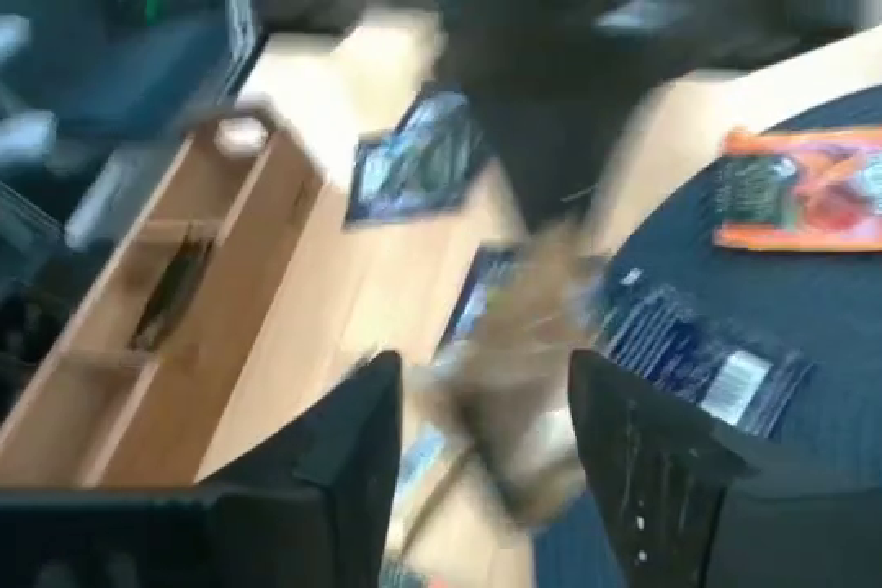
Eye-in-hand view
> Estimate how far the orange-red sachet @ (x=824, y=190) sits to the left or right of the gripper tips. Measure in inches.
Right 5.9 inches.
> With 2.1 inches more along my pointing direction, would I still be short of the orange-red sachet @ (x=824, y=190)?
Yes.
